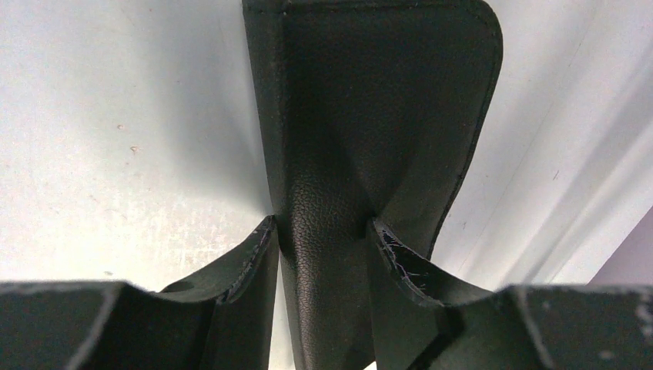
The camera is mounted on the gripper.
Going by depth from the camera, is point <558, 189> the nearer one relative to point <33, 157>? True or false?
false
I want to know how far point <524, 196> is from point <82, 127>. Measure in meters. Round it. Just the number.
0.29
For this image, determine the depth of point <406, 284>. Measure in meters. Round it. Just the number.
0.08
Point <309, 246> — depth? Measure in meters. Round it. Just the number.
0.15
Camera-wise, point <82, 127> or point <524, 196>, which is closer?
point <82, 127>
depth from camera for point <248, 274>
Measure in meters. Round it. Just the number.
0.08
